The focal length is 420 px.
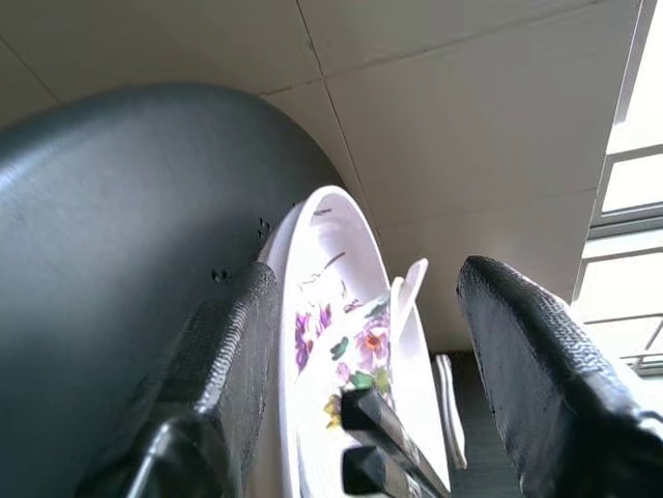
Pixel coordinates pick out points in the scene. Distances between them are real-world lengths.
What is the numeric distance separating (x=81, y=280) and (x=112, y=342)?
17mm

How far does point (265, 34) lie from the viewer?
33.6 centimetres

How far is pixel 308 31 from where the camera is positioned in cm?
33.3

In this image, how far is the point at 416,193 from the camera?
0.470 m

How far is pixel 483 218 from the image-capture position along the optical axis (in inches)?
19.59

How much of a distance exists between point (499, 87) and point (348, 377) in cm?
30.2

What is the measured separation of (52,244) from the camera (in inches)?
3.91

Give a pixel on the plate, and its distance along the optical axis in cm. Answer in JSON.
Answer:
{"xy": [322, 312], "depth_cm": 24.7}

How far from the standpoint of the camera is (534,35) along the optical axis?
32.7 centimetres

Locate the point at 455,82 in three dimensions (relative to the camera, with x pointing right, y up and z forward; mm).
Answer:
(109, 139, 361)

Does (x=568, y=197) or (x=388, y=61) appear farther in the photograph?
(x=568, y=197)

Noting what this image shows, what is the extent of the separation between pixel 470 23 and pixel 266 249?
0.864 ft

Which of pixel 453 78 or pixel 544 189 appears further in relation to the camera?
pixel 544 189

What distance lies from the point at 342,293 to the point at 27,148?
0.214m

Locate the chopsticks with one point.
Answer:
(379,446)

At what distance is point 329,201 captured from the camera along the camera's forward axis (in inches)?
8.79

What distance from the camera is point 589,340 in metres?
0.064

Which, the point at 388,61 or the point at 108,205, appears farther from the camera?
the point at 388,61

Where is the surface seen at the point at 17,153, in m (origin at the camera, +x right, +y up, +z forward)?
(-0.071, 0.021, 0.096)
